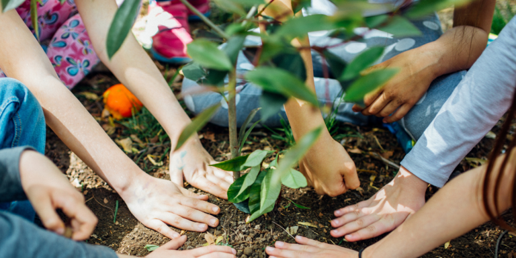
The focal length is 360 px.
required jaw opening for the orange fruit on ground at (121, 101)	6 cm
